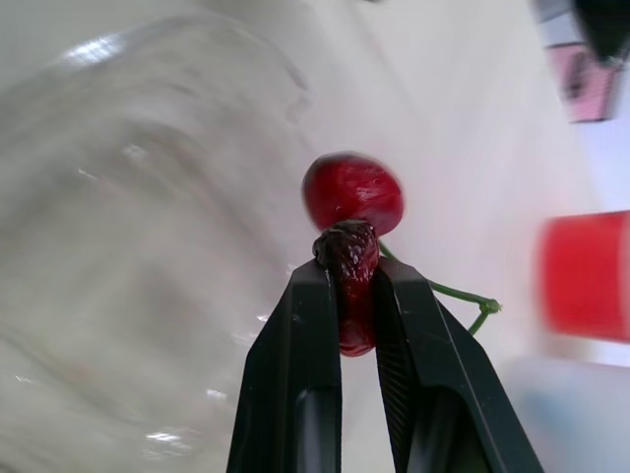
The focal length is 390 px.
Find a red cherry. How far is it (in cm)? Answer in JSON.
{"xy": [346, 186], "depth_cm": 9.7}
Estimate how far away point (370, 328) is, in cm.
8.3
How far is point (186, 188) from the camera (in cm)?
18.6
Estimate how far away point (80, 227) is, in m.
0.156
